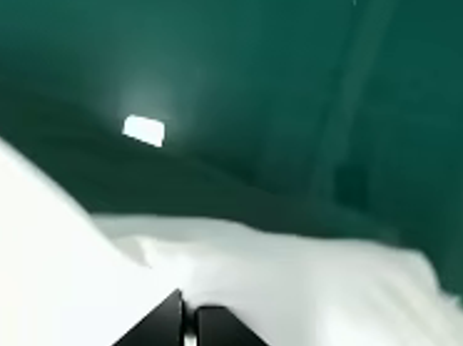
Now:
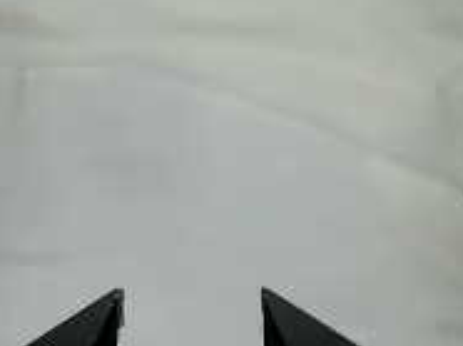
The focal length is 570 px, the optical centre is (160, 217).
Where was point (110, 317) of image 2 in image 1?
on the gripper
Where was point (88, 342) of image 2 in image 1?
on the gripper
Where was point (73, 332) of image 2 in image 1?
on the gripper
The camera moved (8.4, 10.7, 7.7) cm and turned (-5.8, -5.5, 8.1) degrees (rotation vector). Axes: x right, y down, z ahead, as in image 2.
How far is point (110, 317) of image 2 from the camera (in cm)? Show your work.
Match in image 1: it moves with the camera, so can't triangulate
Depth: about 14.8 cm
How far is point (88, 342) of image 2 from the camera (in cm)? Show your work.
Match in image 1: it moves with the camera, so can't triangulate
Depth: about 13.1 cm
